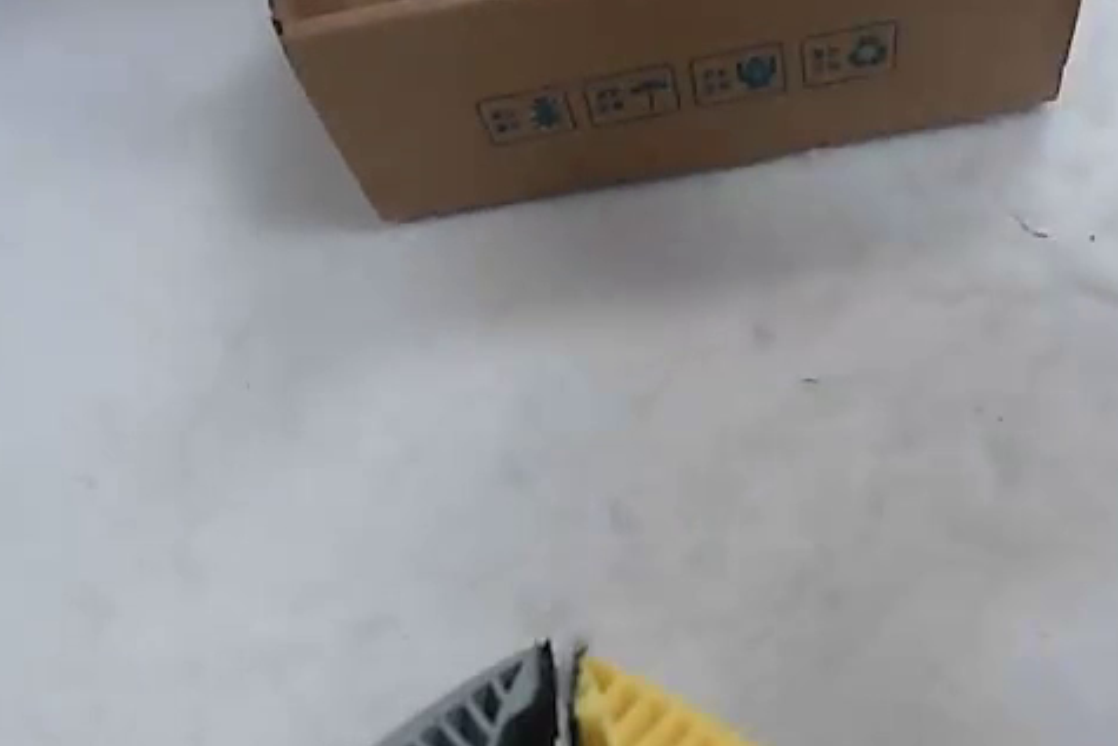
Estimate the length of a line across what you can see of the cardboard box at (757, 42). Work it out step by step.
Actual size ≈ 17.5 cm
Edge pixels: (297, 72), (1074, 22)
Size in pixels = √((1074 - 297)² + (72 - 22)²) = 779 px
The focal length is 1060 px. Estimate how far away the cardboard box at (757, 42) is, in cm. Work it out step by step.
Distance from the camera = focal length × actual size / size in pixels = 1060 × 17.5 / 779 = 23.8 cm
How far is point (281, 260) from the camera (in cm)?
28.7
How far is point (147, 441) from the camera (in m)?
0.26
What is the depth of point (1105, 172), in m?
0.24
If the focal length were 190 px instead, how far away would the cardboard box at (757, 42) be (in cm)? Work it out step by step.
Distance from the camera = focal length × actual size / size in pixels = 190 × 17.5 / 779 = 4.3 cm
